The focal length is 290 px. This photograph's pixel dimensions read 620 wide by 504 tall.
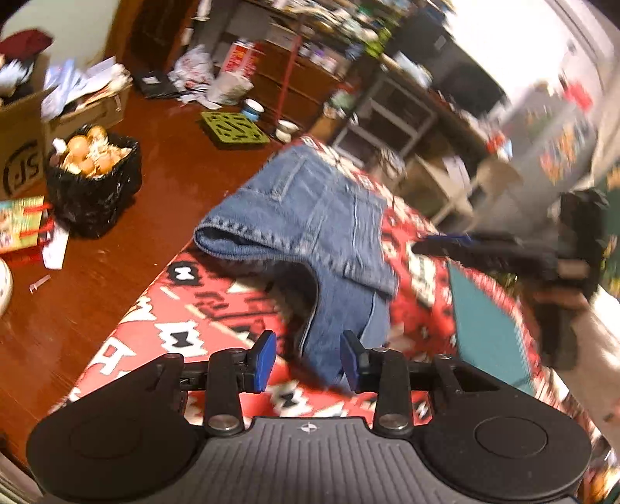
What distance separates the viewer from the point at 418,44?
112.5cm

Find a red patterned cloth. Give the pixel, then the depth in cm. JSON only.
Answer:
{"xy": [182, 310], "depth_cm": 19.6}

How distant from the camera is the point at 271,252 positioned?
0.224m

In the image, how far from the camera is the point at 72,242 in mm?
612

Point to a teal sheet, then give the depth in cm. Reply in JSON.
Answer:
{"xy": [488, 322], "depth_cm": 46.8}

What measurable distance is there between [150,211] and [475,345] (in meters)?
0.945

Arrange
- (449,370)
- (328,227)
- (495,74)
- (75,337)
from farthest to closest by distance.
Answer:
(495,74) → (75,337) → (328,227) → (449,370)

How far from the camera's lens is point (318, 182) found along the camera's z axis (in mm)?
326

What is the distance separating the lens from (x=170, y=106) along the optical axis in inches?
49.25

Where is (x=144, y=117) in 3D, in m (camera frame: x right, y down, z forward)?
(-0.811, -0.748, 1.096)

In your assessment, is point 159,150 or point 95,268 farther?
point 159,150

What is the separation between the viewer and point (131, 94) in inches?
45.72

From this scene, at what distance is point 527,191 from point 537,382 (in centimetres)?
144.6

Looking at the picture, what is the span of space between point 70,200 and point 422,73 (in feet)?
5.278

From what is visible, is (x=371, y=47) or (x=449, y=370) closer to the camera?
(x=449, y=370)

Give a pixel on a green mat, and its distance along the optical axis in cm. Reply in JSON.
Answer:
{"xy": [235, 130], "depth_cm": 128.0}

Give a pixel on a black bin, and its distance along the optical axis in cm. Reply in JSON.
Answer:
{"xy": [93, 194], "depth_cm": 53.9}

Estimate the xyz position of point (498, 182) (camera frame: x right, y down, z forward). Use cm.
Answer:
(82.6, -38.6, 102.6)

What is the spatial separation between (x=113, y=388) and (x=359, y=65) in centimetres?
178.5

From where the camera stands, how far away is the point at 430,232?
54.8 cm

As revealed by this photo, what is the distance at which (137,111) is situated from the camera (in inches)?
43.30
